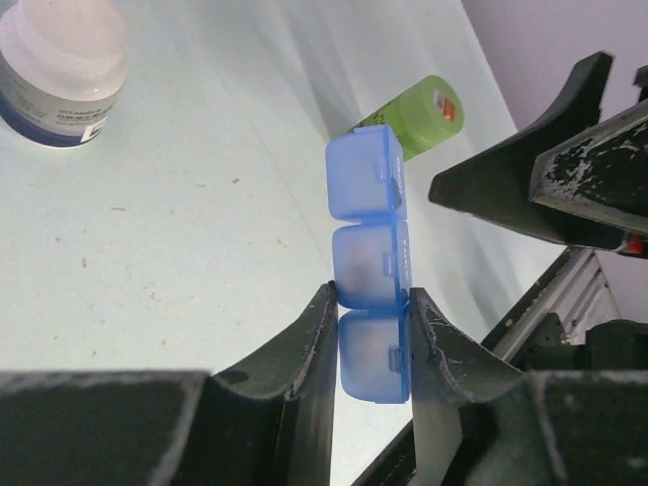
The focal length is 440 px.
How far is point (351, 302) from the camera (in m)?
0.133
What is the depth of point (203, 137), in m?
0.308
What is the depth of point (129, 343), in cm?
24.7
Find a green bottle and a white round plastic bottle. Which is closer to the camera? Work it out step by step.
Green bottle: at (422, 115), depth ≈ 32.4 cm
White round plastic bottle: at (62, 35), depth ≈ 18.3 cm
Depths: 18.3 < 32.4
Closer to the camera: white round plastic bottle
